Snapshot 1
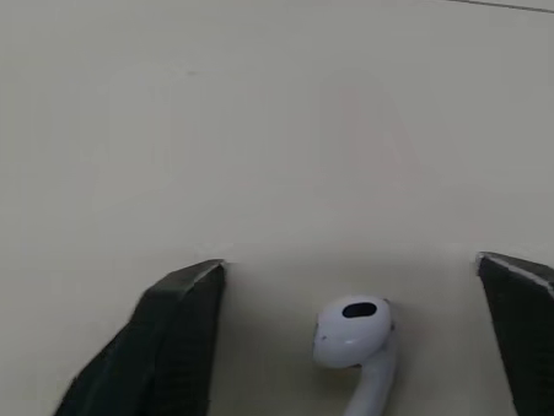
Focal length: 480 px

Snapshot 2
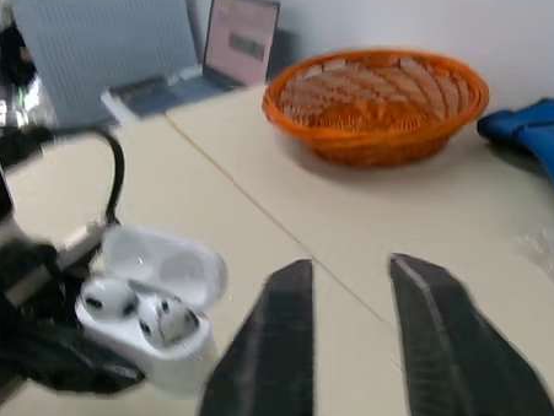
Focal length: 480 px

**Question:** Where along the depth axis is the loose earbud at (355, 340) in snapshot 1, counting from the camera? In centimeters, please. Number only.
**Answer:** 8.8

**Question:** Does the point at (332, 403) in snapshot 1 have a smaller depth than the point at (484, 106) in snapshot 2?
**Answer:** yep

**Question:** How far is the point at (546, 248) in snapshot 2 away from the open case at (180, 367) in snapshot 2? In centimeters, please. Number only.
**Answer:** 39.7

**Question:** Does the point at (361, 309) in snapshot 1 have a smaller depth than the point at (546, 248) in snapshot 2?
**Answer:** yep

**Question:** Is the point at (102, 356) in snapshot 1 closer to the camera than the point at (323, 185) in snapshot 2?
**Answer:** yep

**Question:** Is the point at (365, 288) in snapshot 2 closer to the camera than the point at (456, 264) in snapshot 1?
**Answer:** nope

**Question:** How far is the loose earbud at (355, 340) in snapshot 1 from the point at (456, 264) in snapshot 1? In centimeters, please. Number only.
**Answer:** 3.5

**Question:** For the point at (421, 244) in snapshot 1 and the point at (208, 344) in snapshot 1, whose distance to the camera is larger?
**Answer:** point at (421, 244) in snapshot 1

